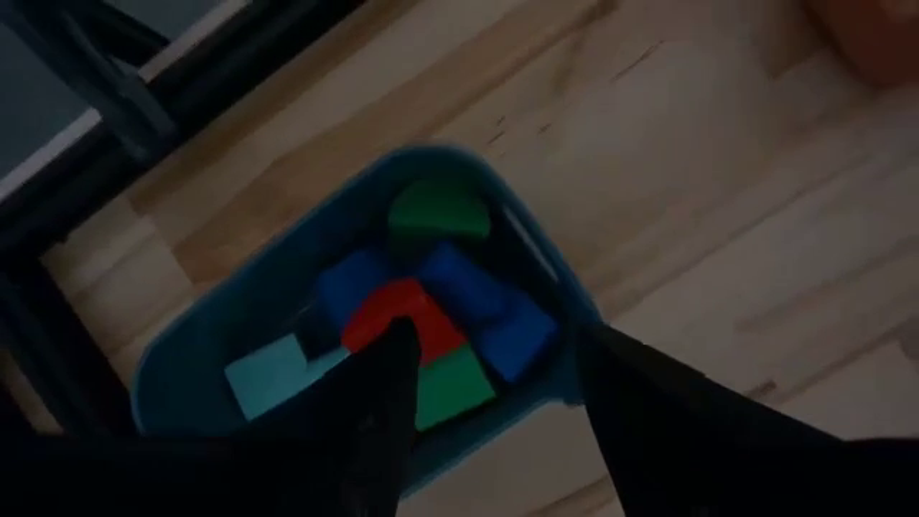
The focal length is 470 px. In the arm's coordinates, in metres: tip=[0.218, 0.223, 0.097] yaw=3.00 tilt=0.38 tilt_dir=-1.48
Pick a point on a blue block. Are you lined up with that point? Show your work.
Blue block: at (511, 342)
Where the gripper would land: (506, 316)
Error right in the picture ≈ 0.001 m
Error up in the picture ≈ -0.010 m
Picture right, in the arm's axes = (cos(yaw), sin(yaw)) = (cos(3.00), sin(3.00)) = (-0.990, 0.141)
Picture up, in the arm's axes = (-sin(yaw), cos(yaw)) = (-0.141, -0.990)
Move = error right × picture right + error up × picture up = 0.001 × (-0.990, 0.141) + (-0.010) × (-0.141, -0.990) = (0.000, 0.010) m
Goal = tip + move = (0.218, 0.223) + (0.000, 0.010) = (0.218, 0.233) m
Distance to move = √(0.000² + 0.010²) = 0.010 m
Lined up (within 0.02 m)? 0.010 < 0.02, so yes
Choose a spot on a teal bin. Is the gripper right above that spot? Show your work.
Teal bin: at (183, 402)
Where the gripper would land: (506, 316)
Error right in the picture ≈ -0.126 m
Error up in the picture ≈ -0.033 m
Picture right, in the arm's axes = (cos(yaw), sin(yaw)) = (cos(3.00), sin(3.00)) = (-0.990, 0.141)
Picture up, in the arm's axes = (-sin(yaw), cos(yaw)) = (-0.141, -0.990)
Move = error right × picture right + error up × picture up = -0.126 × (-0.990, 0.141) + (-0.033) × (-0.141, -0.990) = (0.129, 0.015) m
Goal = tip + move = (0.218, 0.223) + (0.129, 0.015) = (0.347, 0.238) m
Distance to move = √(0.129² + 0.015²) = 0.130 m
Lined up (within 0.02 m)? 0.130 ≥ 0.02, so no
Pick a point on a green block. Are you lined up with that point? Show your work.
Green block: at (454, 388)
Where the gripper would land: (506, 316)
Error right in the picture ≈ -0.021 m
Error up in the picture ≈ -0.028 m
Picture right, in the arm's axes = (cos(yaw), sin(yaw)) = (cos(3.00), sin(3.00)) = (-0.990, 0.141)
Picture up, in the arm's axes = (-sin(yaw), cos(yaw)) = (-0.141, -0.990)
Move = error right × picture right + error up × picture up = -0.021 × (-0.990, 0.141) + (-0.028) × (-0.141, -0.990) = (0.025, 0.025) m
Goal = tip + move = (0.218, 0.223) + (0.025, 0.025) = (0.243, 0.248) m
Distance to move = √(0.025² + 0.025²) = 0.035 m
Lined up (within 0.02 m)? 0.035 ≥ 0.02, so no
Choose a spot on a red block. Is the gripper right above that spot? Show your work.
Red block: at (399, 299)
Where the gripper would land: (506, 316)
Error right in the picture ≈ -0.039 m
Error up in the picture ≈ 0.008 m
Picture right, in the arm's axes = (cos(yaw), sin(yaw)) = (cos(3.00), sin(3.00)) = (-0.990, 0.141)
Picture up, in the arm's axes = (-sin(yaw), cos(yaw)) = (-0.141, -0.990)
Move = error right × picture right + error up × picture up = -0.039 × (-0.990, 0.141) + 0.008 × (-0.141, -0.990) = (0.037, -0.013) m
Goal = tip + move = (0.218, 0.223) + (0.037, -0.013) = (0.255, 0.210) m
Distance to move = √(0.037² + (-0.013)²) = 0.039 m
Lined up (within 0.02 m)? 0.039 ≥ 0.02, so no
